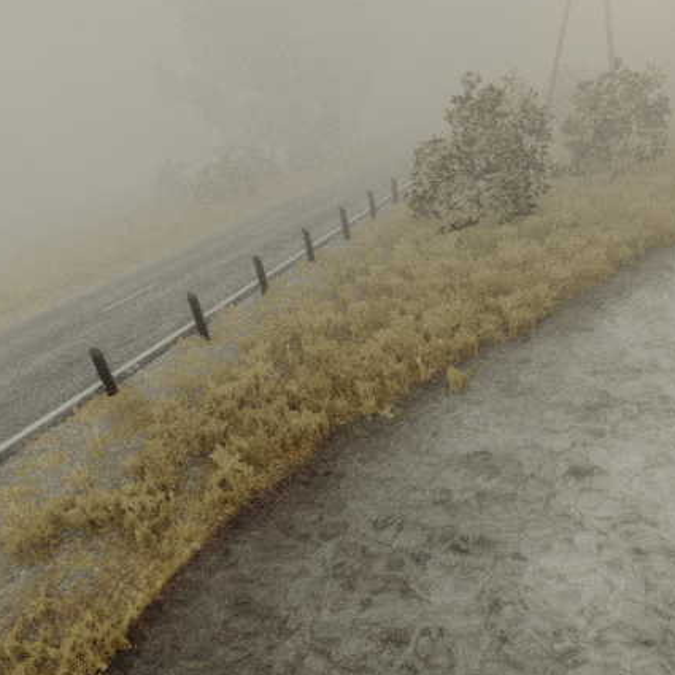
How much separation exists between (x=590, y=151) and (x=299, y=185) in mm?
18735

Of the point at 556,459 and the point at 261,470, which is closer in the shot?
the point at 556,459

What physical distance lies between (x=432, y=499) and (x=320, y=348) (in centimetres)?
339

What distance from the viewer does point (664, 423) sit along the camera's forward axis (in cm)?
618

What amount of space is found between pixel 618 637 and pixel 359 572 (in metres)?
2.17

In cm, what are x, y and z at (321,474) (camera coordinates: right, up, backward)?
(-21, -172, -624)

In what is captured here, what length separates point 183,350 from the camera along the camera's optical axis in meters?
10.5

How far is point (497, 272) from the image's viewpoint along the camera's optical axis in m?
10.4

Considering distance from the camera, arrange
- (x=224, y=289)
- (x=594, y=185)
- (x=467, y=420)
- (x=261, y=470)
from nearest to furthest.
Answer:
1. (x=261, y=470)
2. (x=467, y=420)
3. (x=224, y=289)
4. (x=594, y=185)

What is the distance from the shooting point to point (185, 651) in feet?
14.0

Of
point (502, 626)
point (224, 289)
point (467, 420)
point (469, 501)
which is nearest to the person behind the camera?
point (502, 626)

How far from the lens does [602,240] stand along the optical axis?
1112 cm

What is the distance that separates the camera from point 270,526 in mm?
5539

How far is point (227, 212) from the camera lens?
26747 mm

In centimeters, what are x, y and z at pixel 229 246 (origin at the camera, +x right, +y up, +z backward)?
(-391, 319, -1833)

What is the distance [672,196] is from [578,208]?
252 cm

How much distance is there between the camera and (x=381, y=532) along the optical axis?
523 centimetres

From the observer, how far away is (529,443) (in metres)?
6.19

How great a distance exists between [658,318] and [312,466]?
6.23 metres

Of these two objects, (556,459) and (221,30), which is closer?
(556,459)

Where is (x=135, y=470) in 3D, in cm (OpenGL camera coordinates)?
(-267, -177, -647)

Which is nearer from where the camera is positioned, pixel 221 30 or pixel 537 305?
pixel 537 305
